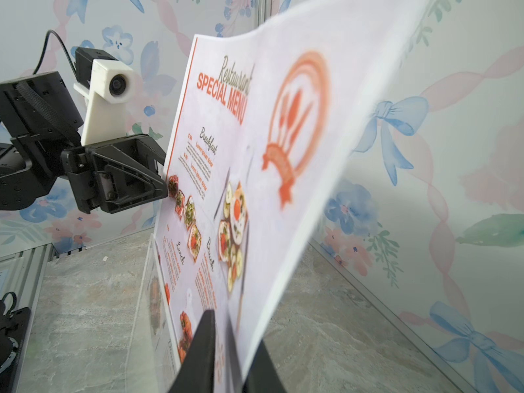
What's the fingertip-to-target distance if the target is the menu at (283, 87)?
8.8 centimetres
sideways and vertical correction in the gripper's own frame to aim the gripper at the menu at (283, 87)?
right 1.5 centimetres; up 8.6 centimetres
